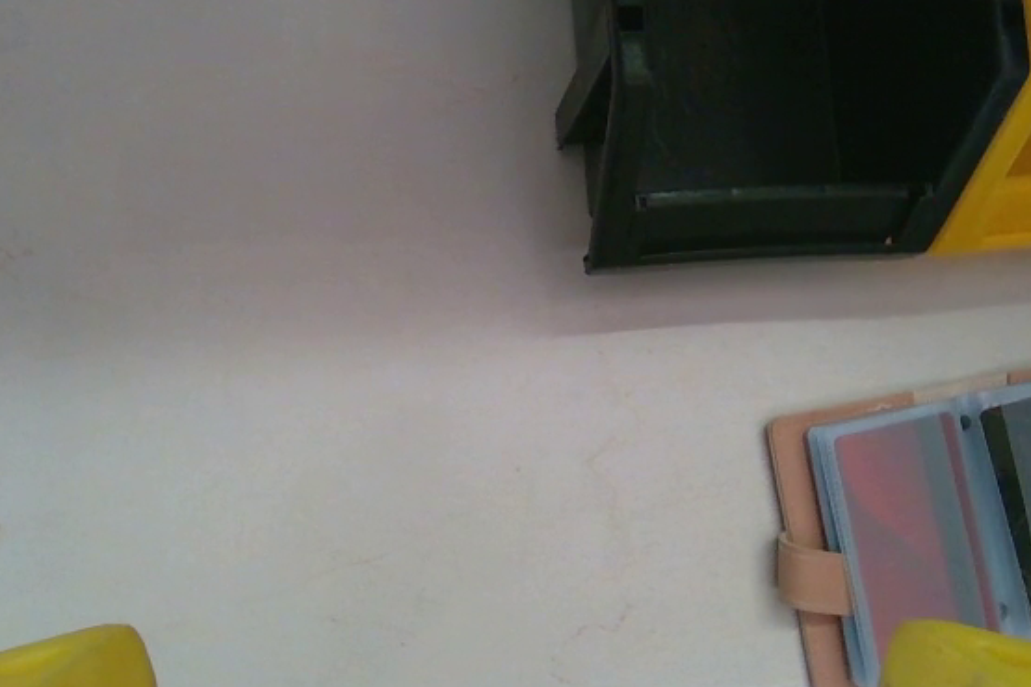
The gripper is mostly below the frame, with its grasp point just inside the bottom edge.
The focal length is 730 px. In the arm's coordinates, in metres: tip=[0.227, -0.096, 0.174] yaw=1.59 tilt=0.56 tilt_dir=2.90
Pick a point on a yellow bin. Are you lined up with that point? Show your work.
Yellow bin: at (1028, 195)
Going straight down, the gripper lands at: (440, 534)
Gap right in the image: about 0.190 m
Gap up in the image: about 0.108 m
Image right, in the arm's axes = (cos(yaw), sin(yaw)) = (cos(1.59), sin(1.59)) = (-0.019, 1.000)
Image up, in the arm's axes = (-sin(yaw), cos(yaw)) = (-1.000, -0.019)
Move = gap right * image right + gap up * image up = 0.190 * (-0.019, 1.000) + 0.108 * (-1.000, -0.019) = (-0.112, 0.188) m
New position = tip + move = (0.227, -0.096) + (-0.112, 0.188) = (0.115, 0.092) m
Distance to move = sqrt((-0.112)^2 + 0.188^2) = 0.219 m
Lined up (within 0.02 m)? 0.219 >= 0.02, so no
